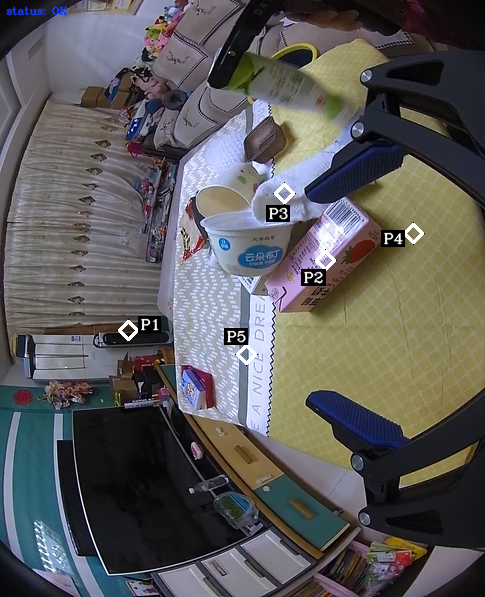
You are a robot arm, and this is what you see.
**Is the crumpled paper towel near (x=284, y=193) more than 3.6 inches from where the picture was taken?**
Yes

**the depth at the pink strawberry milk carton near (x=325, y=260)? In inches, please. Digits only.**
7.1

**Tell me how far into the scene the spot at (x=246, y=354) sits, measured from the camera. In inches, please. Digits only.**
13.2

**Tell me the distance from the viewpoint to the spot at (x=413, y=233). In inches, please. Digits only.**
6.1

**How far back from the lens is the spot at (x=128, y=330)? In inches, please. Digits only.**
96.0

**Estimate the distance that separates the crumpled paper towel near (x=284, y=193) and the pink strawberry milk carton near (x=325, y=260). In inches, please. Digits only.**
3.0

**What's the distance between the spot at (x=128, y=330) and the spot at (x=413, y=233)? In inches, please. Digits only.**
109.1

